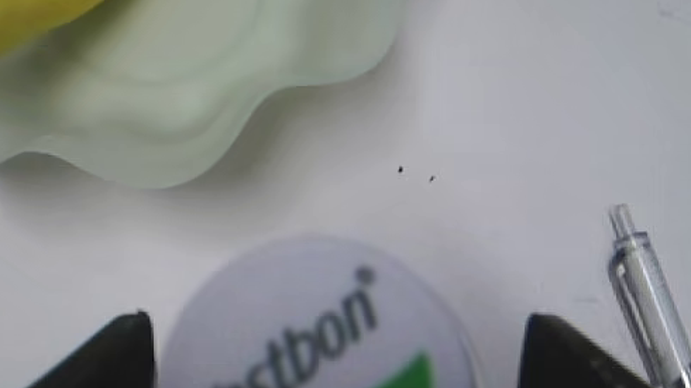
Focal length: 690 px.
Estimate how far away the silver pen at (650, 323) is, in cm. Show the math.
Real span ≈ 1.9 cm
Edge pixels: (629, 332), (679, 313)
Span in pixels = √((679 − 629)² + (332 − 313)²) = 53 px
Depth = focal length × real span / span in pixels = 690 × 1.9 / 53 = 24.7 cm
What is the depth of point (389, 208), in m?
0.254
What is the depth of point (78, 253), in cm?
25.4
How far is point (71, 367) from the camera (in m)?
0.097
